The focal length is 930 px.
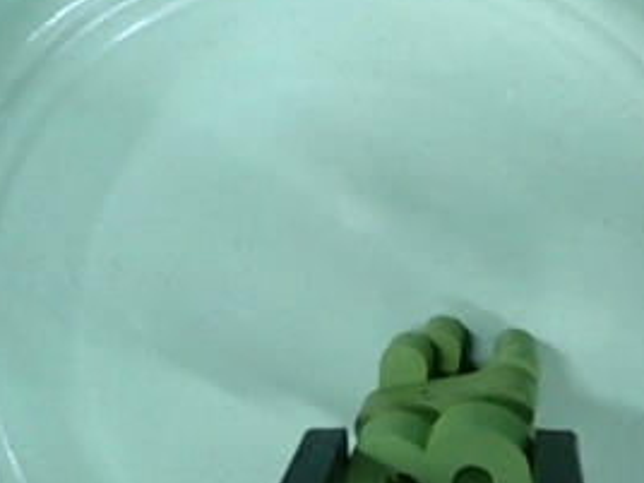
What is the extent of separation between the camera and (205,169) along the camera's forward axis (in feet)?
0.635

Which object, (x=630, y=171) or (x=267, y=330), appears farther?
(x=267, y=330)

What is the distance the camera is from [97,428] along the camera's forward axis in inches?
8.51

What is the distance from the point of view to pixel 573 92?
0.552ft

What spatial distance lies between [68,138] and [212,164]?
0.029 meters

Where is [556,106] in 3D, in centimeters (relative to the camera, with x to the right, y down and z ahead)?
(4.4, -2.5, 17.0)

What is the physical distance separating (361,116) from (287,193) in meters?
0.022

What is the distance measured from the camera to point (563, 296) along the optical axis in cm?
18.1

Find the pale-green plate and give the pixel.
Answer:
[80, 181]

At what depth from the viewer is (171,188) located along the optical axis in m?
0.196

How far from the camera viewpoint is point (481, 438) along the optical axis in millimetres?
151

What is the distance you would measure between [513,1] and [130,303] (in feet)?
0.332

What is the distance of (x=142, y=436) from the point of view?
21.4 centimetres

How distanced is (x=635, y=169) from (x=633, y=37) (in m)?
0.027

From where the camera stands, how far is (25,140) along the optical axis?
7.77 inches

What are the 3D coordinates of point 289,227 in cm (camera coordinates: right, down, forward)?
(-0.6, -0.3, 19.2)

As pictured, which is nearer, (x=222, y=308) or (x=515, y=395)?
(x=515, y=395)
